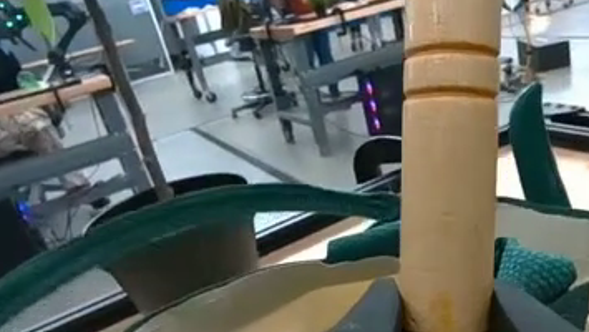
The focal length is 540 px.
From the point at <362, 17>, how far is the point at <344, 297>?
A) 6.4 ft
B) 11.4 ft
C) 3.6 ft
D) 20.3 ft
B)

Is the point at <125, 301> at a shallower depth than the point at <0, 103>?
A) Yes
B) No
A)

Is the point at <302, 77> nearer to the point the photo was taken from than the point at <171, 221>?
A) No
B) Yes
A)

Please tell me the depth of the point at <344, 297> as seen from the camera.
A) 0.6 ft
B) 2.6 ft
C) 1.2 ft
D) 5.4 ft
A)

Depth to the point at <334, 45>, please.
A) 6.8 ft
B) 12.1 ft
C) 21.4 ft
B)

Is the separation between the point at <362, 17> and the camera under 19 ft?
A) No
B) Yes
B)

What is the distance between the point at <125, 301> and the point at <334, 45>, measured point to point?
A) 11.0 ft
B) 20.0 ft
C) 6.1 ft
A)

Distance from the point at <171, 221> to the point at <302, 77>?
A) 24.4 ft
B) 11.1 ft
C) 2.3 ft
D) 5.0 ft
B)

